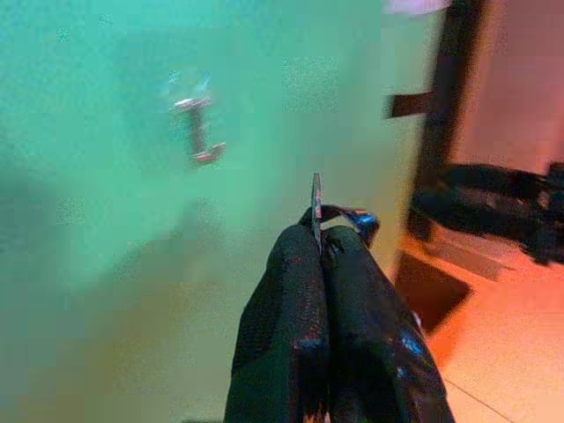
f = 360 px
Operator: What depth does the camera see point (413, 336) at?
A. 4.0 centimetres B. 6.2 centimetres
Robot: B
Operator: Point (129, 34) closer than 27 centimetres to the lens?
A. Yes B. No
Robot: A
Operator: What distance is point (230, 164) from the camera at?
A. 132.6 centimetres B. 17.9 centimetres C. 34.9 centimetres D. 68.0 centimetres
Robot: B
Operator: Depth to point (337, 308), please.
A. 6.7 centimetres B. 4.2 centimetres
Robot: A
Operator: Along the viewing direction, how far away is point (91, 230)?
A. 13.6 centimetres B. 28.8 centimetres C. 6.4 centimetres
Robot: A
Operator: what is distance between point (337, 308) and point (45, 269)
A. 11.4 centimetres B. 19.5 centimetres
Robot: A
